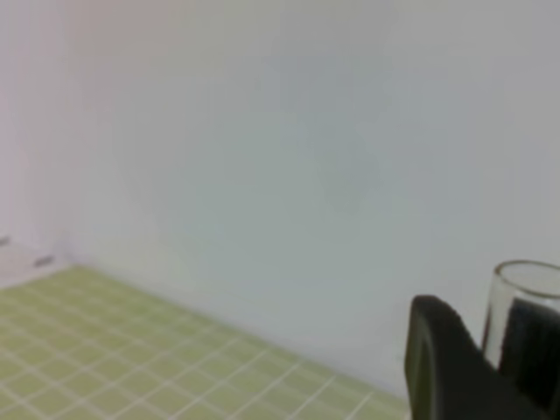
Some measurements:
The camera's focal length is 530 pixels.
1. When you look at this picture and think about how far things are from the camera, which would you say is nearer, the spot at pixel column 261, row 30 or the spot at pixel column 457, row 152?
The spot at pixel column 457, row 152.
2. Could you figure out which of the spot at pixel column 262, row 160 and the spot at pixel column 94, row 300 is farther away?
The spot at pixel column 94, row 300.
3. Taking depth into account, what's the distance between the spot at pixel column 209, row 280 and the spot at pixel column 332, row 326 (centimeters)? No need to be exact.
Roughly 20 centimetres.
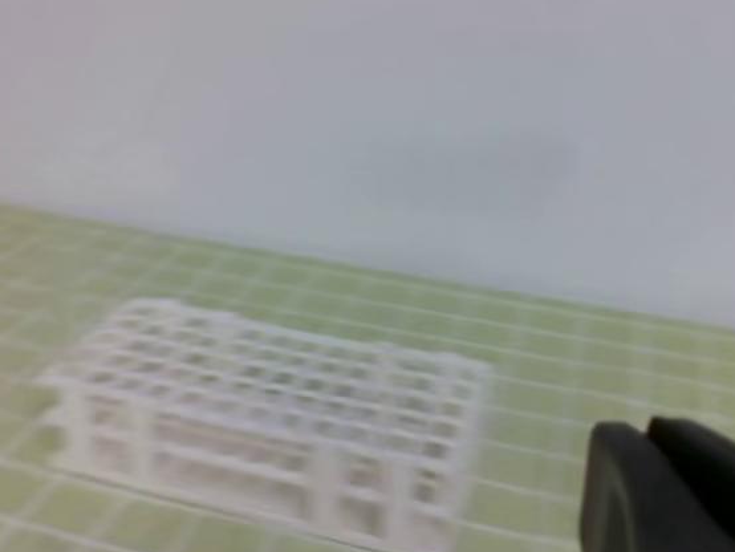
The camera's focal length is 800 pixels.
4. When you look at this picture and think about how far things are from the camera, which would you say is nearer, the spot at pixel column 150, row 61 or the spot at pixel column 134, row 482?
The spot at pixel column 134, row 482.
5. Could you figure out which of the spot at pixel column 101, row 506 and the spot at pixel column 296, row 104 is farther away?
The spot at pixel column 296, row 104.
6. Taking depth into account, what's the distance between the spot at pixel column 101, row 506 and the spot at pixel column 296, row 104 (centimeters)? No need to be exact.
Roughly 39 centimetres.
